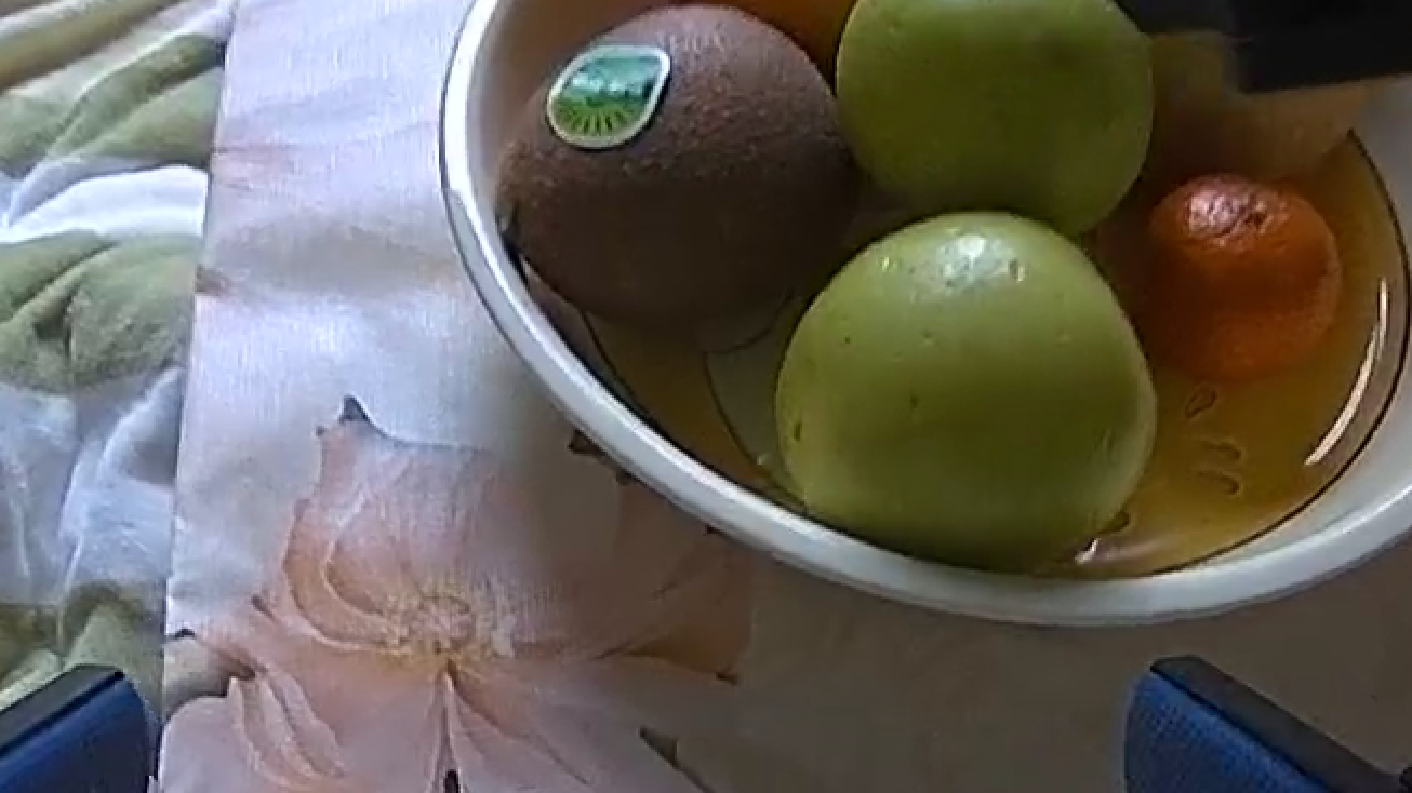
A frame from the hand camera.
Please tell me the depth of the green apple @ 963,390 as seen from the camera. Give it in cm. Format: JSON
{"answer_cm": 21.4}
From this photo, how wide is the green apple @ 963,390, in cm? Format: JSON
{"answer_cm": 5.3}
